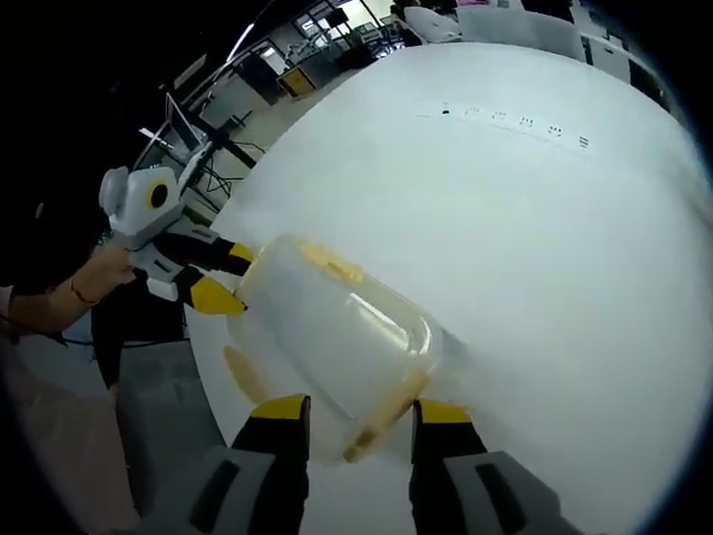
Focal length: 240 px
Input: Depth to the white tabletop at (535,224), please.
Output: The camera is 6.5 in from the white tabletop at (535,224).
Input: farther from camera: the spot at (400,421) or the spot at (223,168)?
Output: The spot at (223,168) is more distant.
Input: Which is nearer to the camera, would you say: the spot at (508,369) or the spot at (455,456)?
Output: The nearer one is the spot at (455,456).
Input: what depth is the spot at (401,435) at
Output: It's about 6.3 in away.
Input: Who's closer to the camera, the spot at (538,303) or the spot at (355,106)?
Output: I'd say the spot at (538,303).
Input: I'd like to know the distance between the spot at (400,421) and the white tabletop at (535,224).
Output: About 8.2 in apart.
